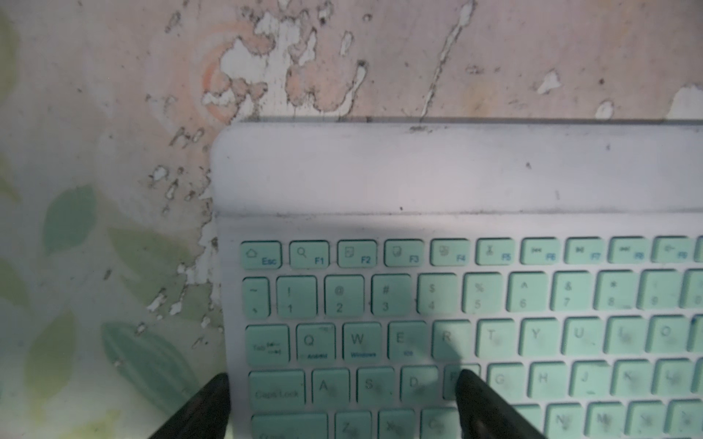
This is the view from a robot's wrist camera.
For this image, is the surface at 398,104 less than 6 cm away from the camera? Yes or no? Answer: no
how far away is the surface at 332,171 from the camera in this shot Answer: I'd say 8.4 cm.
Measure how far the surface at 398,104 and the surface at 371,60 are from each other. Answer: Close to 1.6 cm.
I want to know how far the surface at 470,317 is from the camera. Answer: I'd say 8.7 cm.
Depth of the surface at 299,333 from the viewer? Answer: Close to 8.5 cm.
